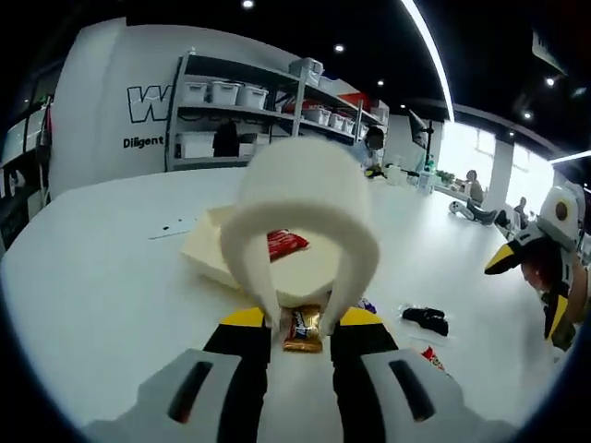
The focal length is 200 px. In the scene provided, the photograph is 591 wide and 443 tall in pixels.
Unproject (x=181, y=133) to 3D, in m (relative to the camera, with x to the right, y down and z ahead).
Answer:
(-1.244, -0.925, 1.619)

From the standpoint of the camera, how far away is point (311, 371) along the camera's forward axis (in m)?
0.099

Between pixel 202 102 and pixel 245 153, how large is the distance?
0.866 meters

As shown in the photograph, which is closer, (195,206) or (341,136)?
(195,206)

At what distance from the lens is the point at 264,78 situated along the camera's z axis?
6.449 feet

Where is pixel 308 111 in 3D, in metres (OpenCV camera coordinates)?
(0.137, -1.690, 2.650)

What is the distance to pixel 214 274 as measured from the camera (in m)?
0.146

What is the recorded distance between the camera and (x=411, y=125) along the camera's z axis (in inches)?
60.37

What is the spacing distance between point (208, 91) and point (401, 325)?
2.269m

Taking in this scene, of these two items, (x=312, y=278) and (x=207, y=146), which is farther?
(x=207, y=146)

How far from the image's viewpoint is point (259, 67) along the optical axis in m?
1.601

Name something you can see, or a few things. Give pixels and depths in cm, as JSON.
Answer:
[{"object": "beige tray", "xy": [214, 251], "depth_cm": 20.2}, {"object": "gold-brown wrapped candy", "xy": [302, 330], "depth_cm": 12.2}]

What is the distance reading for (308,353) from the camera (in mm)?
114

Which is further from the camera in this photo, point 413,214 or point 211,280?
point 413,214

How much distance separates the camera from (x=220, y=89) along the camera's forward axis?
58.54 inches

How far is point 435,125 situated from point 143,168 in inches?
247.73

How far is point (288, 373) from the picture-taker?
0.317ft

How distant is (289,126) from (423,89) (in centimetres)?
338.0
